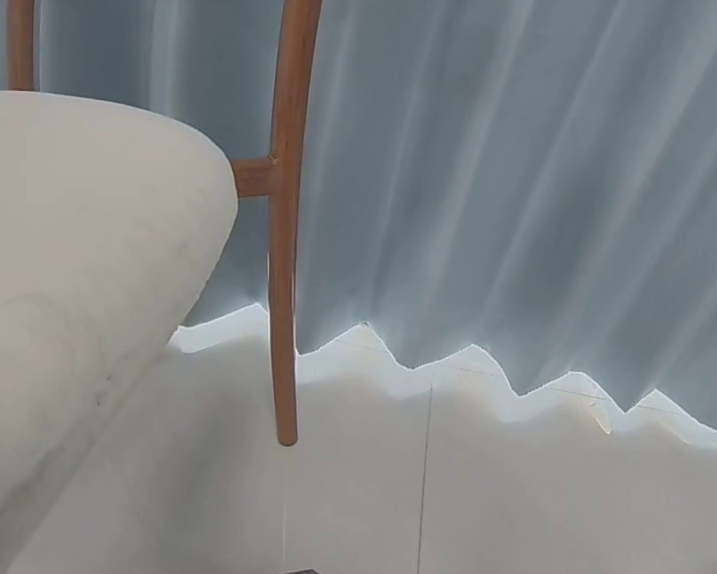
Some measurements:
In three-dimensional space, how far apart are the point at column 583, row 103 and the point at column 638, row 151? In m, please.
Around 0.12m.
How far does the point at column 648, row 181 lie from the point of view of this shot? In m, please.
It's roughly 0.49m from the lens.
Estimate the distance from the camera to the point at column 506, row 196. In m, please.
Roughly 0.61m from the viewpoint.
Tell me how far into the scene the point at column 293, row 92 sits, measured from the camera. In m, please.
Close to 0.38m.
Between the point at column 648, row 181 and the point at column 526, row 417, what's the distance? In m, please.
0.44m or so.
